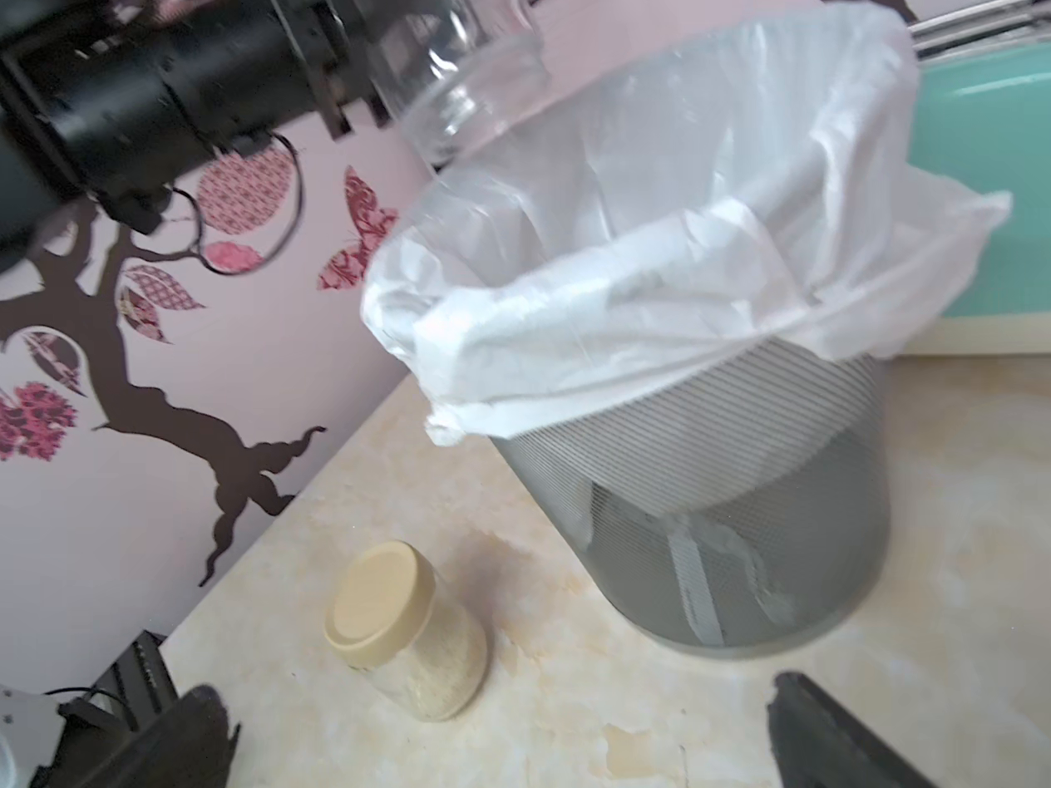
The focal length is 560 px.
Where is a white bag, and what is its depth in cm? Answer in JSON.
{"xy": [710, 211], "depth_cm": 17.8}
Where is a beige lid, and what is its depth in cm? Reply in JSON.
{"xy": [377, 613], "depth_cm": 38.2}
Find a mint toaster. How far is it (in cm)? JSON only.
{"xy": [1048, 117], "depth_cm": 32.0}
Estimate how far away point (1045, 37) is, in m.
0.32
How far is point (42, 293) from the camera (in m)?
0.62
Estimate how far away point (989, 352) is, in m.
0.39
